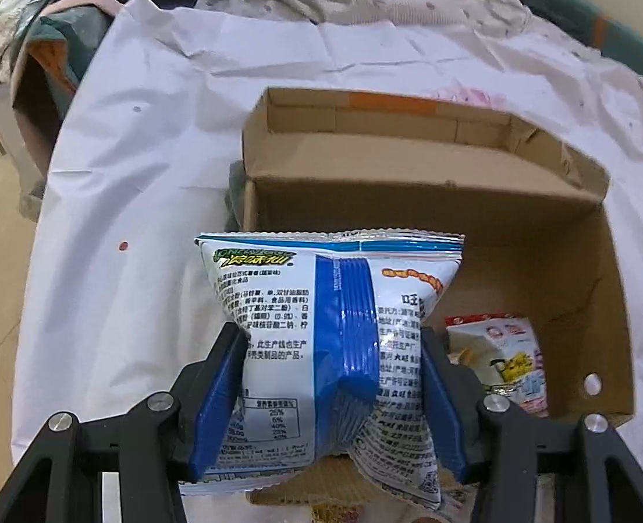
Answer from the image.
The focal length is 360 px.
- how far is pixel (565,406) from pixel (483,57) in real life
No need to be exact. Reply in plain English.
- Looks like 70 cm.
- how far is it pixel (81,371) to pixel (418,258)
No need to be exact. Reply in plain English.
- Just about 30 cm.
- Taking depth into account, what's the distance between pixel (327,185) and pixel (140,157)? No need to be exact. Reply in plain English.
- roughly 27 cm
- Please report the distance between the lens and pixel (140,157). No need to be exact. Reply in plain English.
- The depth is 36 cm.
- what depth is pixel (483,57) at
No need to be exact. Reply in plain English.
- Estimated at 63 cm.
